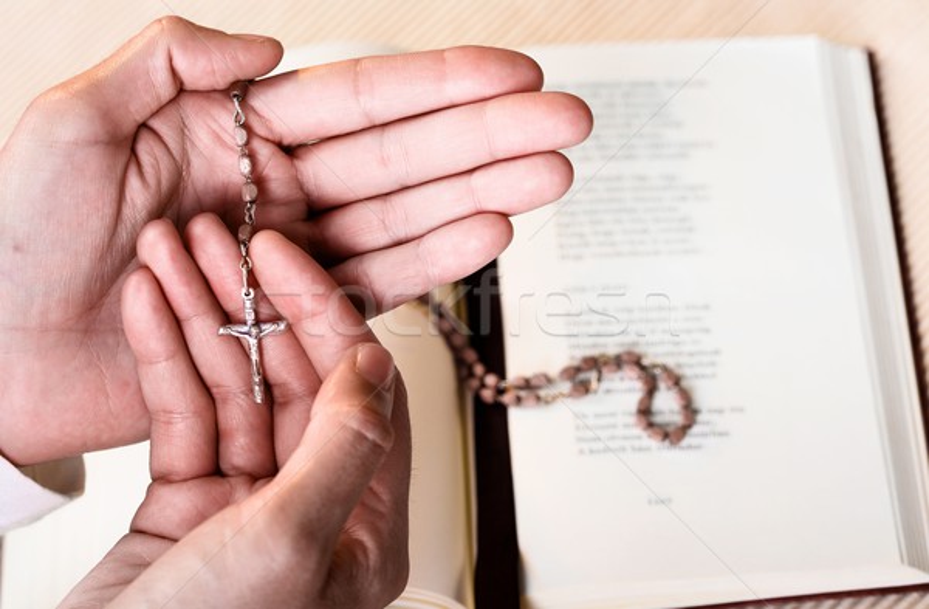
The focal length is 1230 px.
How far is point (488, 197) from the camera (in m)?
0.346
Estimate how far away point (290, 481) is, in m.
0.274
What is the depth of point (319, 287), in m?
0.324
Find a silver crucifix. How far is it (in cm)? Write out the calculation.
Position in the image: (253, 340)
Edge pixels: (248, 289), (259, 403)
Size in pixels = sqrt((259 - 248)^2 + (403 - 289)^2) = 115 px
Actual size: about 3.1 cm
Depth = focal length * actual size / size in pixels = 1230 * 3.1 / 115 = 33.2 cm
